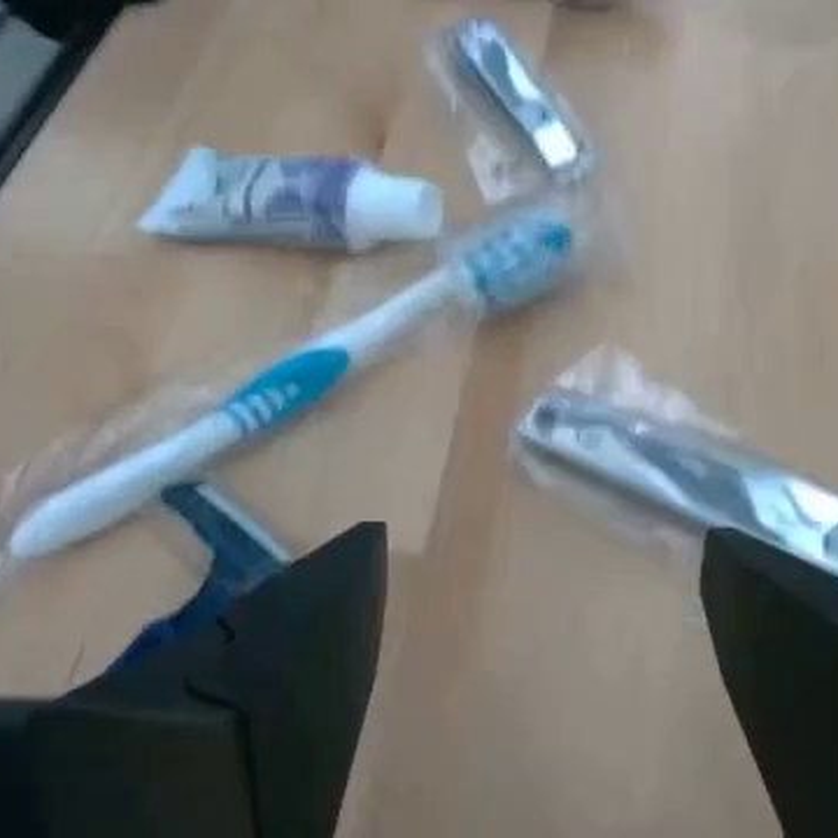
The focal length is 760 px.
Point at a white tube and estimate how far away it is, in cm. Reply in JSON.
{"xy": [282, 199], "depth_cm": 21.0}
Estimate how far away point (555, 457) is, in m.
0.172
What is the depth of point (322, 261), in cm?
22.0
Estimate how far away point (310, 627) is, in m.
0.072
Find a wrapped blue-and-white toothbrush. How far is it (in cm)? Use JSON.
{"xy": [299, 385], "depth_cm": 18.6}
